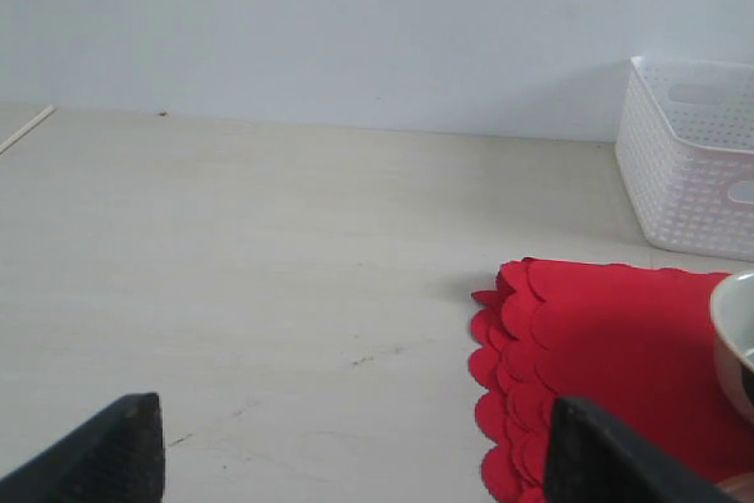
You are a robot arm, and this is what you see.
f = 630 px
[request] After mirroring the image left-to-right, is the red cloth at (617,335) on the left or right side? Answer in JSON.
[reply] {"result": "left"}
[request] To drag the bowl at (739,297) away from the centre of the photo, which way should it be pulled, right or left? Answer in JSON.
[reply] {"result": "right"}
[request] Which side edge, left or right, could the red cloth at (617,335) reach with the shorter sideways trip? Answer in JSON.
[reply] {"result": "right"}
